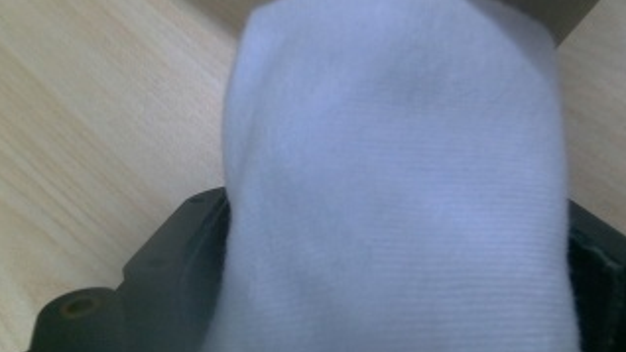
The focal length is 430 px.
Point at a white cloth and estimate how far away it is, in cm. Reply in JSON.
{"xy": [396, 315], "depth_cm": 6.5}
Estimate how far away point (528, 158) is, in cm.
7.4
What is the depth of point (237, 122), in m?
0.086
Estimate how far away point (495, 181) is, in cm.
7.2
